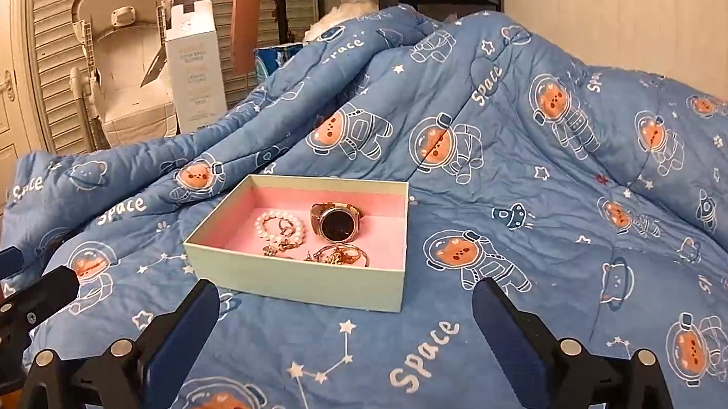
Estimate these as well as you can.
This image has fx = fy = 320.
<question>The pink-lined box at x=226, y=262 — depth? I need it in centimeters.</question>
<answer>25.9 centimeters from the camera.</answer>
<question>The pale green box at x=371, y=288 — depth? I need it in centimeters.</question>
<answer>23.9 centimeters from the camera.</answer>
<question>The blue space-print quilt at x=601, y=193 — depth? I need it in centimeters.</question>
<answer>35.1 centimeters from the camera.</answer>
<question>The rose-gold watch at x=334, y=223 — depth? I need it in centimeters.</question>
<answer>33.0 centimeters from the camera.</answer>
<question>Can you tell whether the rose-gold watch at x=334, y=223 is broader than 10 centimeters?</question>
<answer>No.</answer>
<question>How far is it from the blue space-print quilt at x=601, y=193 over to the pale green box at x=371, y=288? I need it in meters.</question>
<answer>approx 0.377 meters</answer>
